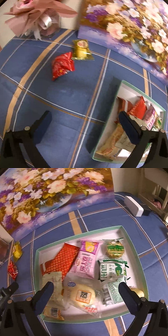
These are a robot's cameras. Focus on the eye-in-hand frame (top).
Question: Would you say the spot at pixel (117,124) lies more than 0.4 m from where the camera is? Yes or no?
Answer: No

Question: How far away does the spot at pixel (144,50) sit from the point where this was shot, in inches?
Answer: 10.0 in

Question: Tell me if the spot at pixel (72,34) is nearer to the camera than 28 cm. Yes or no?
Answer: No

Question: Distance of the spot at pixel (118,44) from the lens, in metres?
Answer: 0.291 m

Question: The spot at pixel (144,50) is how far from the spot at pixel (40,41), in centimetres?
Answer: 47.8 cm

